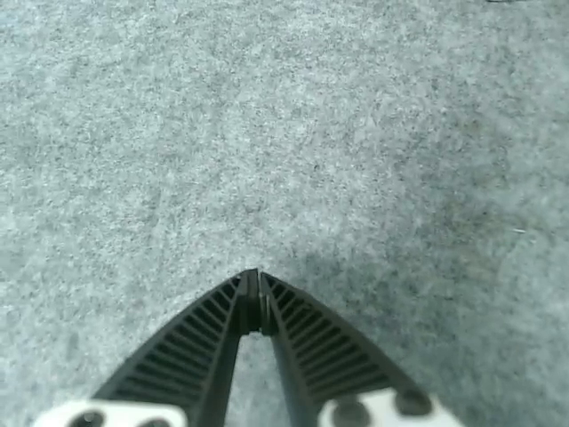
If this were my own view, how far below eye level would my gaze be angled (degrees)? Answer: 71 deg
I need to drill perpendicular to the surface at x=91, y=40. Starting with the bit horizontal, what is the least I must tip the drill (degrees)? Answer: 90 deg
